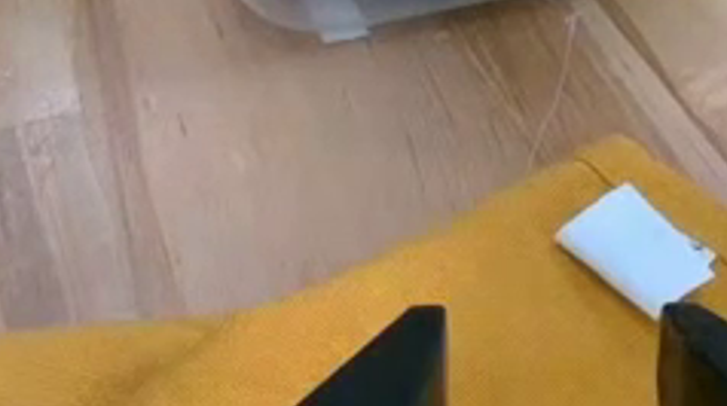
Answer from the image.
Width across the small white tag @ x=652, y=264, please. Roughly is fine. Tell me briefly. About 25 millimeters, judging by the image.
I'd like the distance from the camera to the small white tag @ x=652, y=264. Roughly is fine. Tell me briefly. The small white tag @ x=652, y=264 sits about 186 millimeters away.
